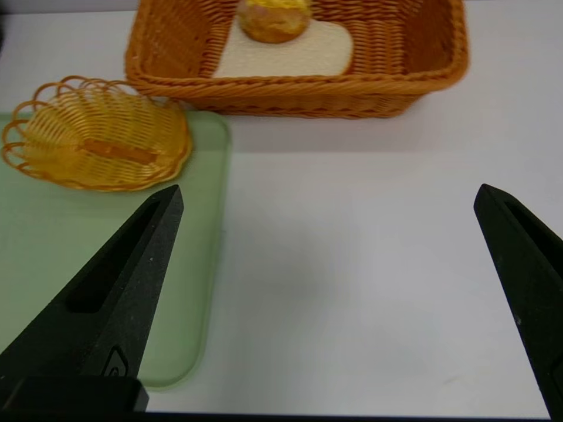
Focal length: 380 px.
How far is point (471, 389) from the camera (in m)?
0.29
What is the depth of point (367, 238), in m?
0.35
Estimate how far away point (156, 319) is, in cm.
33.3
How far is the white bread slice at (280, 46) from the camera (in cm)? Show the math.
Actual span ≈ 13.0 cm
Endpoints: (224, 47), (353, 45)
Span in the image = √((353 − 224)² + (47 − 45)²) = 129 px
Distance from the camera = focal length × actual span / span in the image = 380 × 13.0 / 129 = 38.3 cm
